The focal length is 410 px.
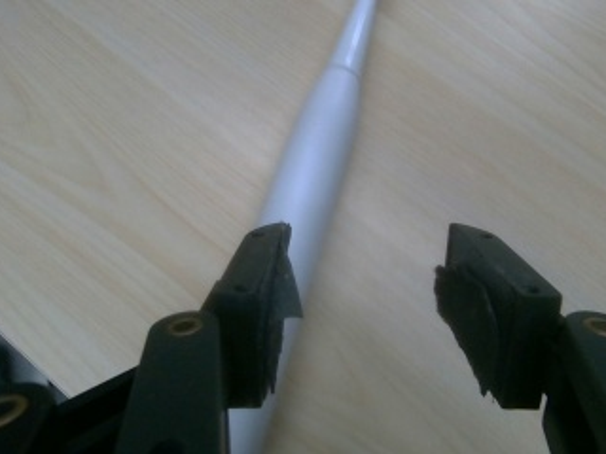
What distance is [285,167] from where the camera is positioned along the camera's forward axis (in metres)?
0.17

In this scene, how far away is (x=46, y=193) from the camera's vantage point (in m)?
0.17

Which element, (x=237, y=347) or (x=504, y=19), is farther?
(x=504, y=19)

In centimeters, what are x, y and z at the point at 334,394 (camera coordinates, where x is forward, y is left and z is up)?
(15.4, -1.2, -6.3)

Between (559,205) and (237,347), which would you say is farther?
(559,205)

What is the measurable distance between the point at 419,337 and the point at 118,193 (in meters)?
0.14

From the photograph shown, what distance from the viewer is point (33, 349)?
0.16 metres

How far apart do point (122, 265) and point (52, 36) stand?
0.373ft

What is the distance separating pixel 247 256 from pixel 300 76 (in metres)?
0.13

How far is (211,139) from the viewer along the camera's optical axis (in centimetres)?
18.0

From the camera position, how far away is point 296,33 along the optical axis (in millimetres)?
193

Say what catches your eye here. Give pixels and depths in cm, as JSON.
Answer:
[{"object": "toothbrush handle", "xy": [313, 180], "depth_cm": 16.3}]

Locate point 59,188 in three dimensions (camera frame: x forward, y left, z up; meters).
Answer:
(0.175, 0.100, 0.016)

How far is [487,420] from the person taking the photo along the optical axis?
5.92 inches

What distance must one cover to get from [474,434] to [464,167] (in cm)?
10.8

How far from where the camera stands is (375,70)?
189mm

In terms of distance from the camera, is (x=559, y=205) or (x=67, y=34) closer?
(x=559, y=205)

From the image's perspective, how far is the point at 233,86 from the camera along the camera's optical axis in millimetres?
186
